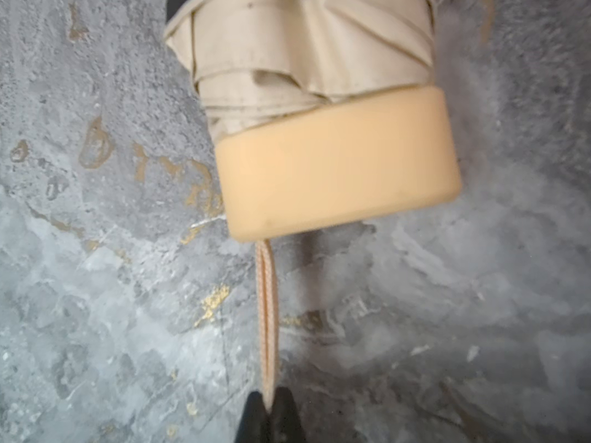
Operator: Judge whether the beige umbrella at <302, 19> lies more than 2.9 cm away from the camera. Write 1 for yes and 0 for no.
Robot: 1
Operator: nearer the camera? the spot at pixel <37, 84> or the tan handle cap at <336, 161>
Robot: tan handle cap at <336, 161>
Operator: The tan handle cap at <336, 161> to the spot at pixel <221, 214>, how far? (Unit: centimetres) Digits only.
Robot: 5.1
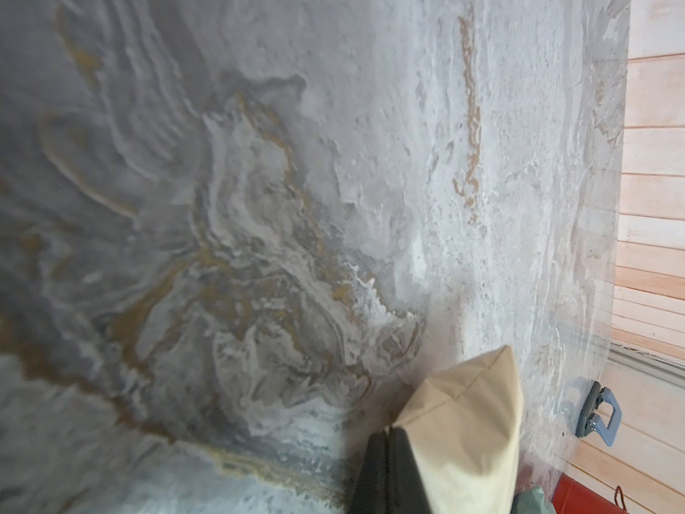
Operator: Judge whether the spot at pixel <217, 229> lies more than 3.6 cm away from the camera. Write 1 for yes and 0 for no.
Robot: 1
Operator: nearer the camera? the spot at pixel <355, 92> or the spot at pixel <540, 147>
Robot: spot at pixel <355, 92>
Operator: The spot at pixel <608, 237> to the spot at pixel <351, 6>, how far? (Unit: centimetres) Digits only.
Robot: 43.3
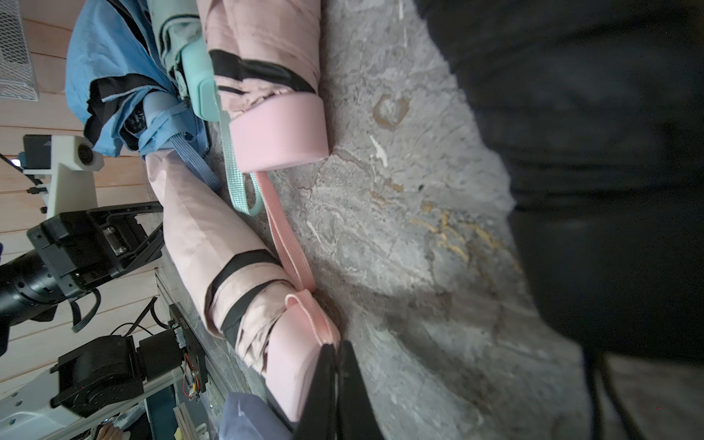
Operator: Judge whether the spot at pixel <217, 43> lies more than 30 cm away from the camera. Write 1 for yes and 0 for no.
Robot: 0
Operator: nearer the camera? the spot at pixel <176, 182> or the pink umbrella at <259, 316>
Robot: pink umbrella at <259, 316>
Operator: The spot at pixel <176, 182> to the pink umbrella at <259, 316>, how far? (Unit: centimetres) Digits only.
Robot: 13.7
